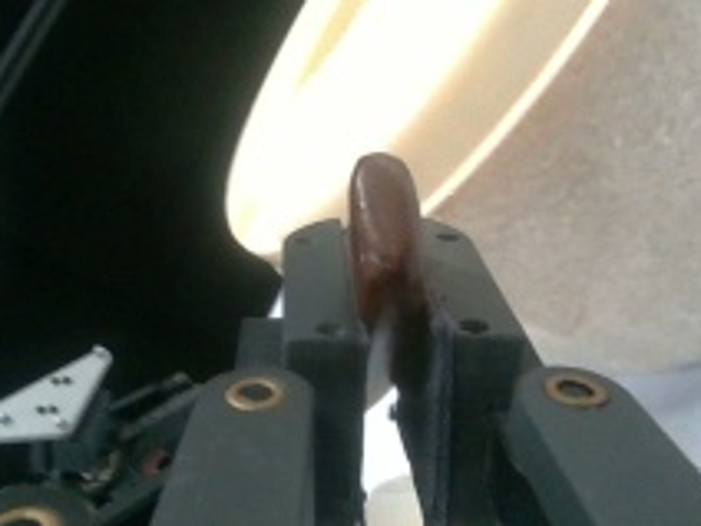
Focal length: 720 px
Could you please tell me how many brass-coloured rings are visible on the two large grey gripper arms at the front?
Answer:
Two rings
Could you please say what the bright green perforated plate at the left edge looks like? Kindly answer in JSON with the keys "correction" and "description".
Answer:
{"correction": "the plate is not green; it is white or pale grey", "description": "a flat, angled plate with small dark holes"}
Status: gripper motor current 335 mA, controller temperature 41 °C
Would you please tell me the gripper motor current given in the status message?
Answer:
The gripper motor current is 335 mA.
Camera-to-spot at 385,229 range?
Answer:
Approx. 90 mm.
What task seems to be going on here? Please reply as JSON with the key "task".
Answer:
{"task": "gripping a brown object with a rounded end between the jaws"}
